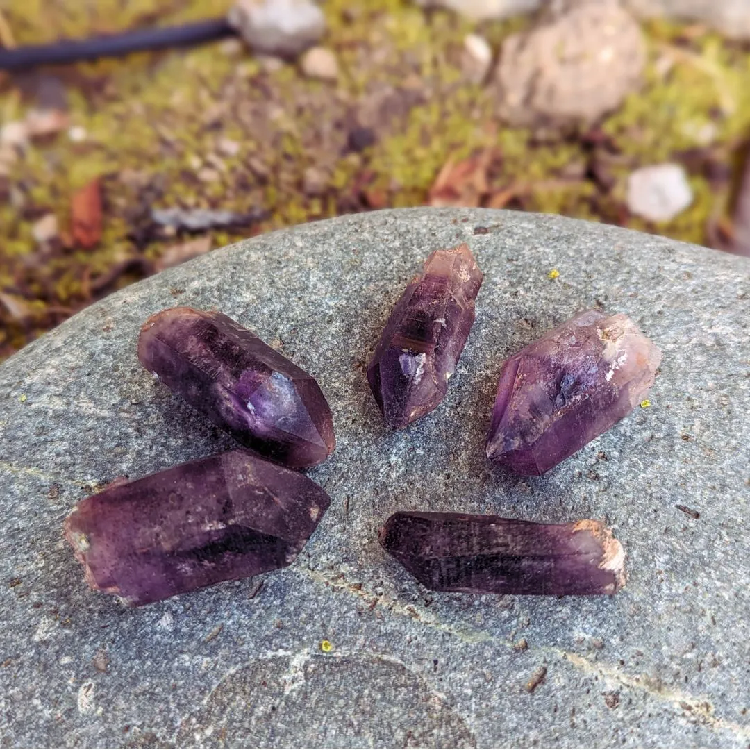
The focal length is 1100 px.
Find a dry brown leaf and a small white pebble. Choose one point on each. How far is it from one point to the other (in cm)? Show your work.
Dry brown leaf: pixel (87, 215), depth ≈ 28.8 cm
Small white pebble: pixel (658, 192), depth ≈ 30.1 cm
Difference across the image ≈ 15.3 cm
Depth difference = 30.1 - 28.8 = 1.3 cm
Total distance = √(difference across the image² + depth difference²) = √(15.3² + 1.3²) = 15.4 cm
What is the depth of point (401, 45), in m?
0.316
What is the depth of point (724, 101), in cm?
31.1
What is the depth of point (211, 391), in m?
0.206
